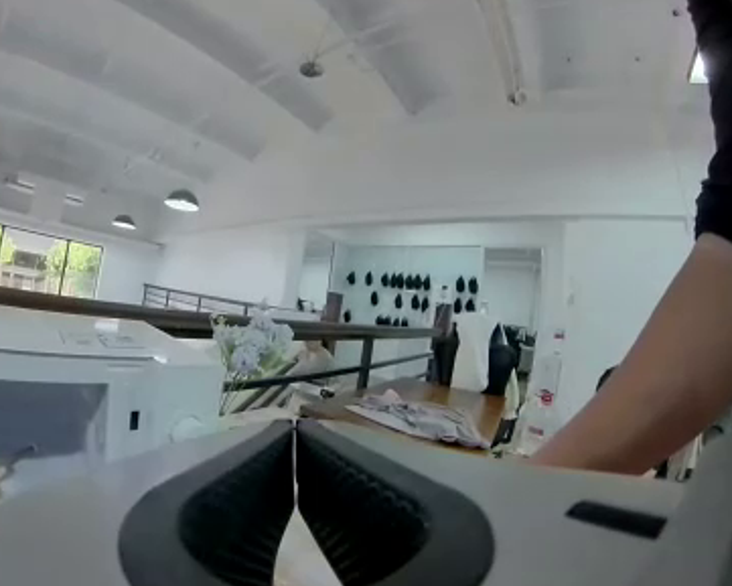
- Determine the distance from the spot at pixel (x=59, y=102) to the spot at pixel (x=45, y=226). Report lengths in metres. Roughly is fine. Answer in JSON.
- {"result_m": 2.3}
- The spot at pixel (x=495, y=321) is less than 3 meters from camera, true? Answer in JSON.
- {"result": true}
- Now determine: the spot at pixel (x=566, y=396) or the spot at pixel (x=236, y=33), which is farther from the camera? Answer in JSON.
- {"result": "spot at pixel (x=566, y=396)"}
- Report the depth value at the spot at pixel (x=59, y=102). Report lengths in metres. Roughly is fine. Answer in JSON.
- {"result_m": 2.2}
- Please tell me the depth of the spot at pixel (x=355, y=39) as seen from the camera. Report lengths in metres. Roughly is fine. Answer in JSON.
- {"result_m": 2.2}
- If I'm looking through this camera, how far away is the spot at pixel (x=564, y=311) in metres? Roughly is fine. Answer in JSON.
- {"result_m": 3.2}
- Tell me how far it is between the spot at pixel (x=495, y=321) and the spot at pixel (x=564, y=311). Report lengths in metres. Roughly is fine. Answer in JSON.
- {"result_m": 2.0}
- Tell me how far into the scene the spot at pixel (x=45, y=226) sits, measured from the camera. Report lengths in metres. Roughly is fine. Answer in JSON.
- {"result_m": 3.3}
